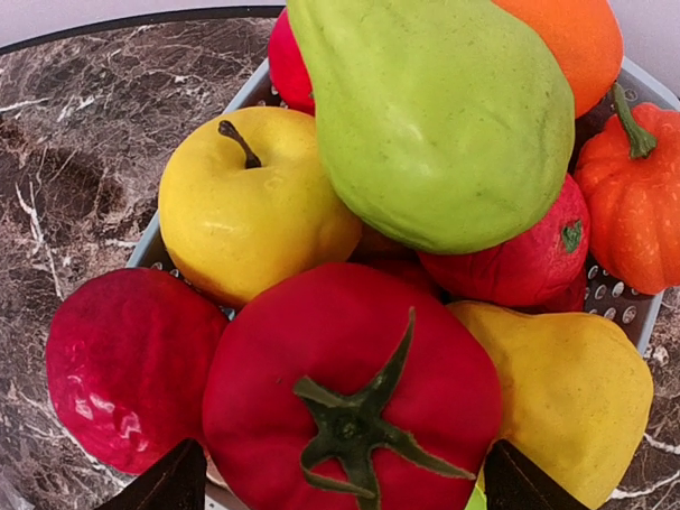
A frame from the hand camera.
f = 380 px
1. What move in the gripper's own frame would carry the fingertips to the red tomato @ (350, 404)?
right 1 millimeter; up 31 millimeters; back 7 millimeters
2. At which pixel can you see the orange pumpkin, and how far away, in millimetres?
(652, 213), 103 millimeters
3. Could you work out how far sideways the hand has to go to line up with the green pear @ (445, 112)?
right 19 millimeters
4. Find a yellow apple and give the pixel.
(249, 202)
